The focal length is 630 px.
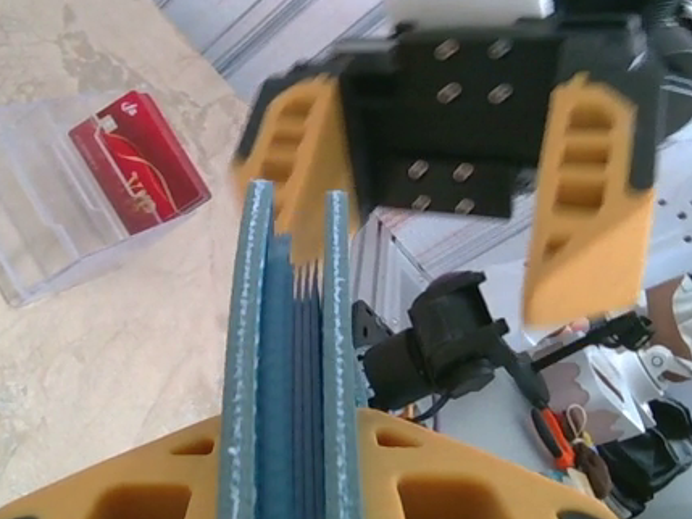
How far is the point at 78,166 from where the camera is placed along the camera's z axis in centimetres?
39.2

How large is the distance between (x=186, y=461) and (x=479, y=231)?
82.7cm

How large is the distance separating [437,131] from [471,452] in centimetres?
14.9

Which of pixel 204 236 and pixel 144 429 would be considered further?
pixel 204 236

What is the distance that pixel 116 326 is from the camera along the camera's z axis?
0.398 m

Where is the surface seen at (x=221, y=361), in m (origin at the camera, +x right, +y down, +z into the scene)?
(-0.092, 0.075, 0.466)

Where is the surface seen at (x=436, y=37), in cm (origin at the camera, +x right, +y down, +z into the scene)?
(2.8, -6.8, 19.2)

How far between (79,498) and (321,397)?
1.14 inches

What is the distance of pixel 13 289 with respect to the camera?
13.58 inches

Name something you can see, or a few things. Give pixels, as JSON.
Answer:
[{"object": "clear plastic case", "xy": [18, 207]}]

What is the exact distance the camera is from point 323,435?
0.204 feet

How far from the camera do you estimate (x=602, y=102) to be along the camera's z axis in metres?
0.163

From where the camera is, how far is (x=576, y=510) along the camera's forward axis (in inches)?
2.69

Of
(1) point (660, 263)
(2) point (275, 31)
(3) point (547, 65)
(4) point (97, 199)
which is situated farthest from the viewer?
(2) point (275, 31)

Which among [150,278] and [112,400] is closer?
[112,400]

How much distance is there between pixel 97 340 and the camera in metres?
0.379

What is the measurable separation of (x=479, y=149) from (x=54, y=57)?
404 millimetres

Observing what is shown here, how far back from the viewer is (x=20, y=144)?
397mm
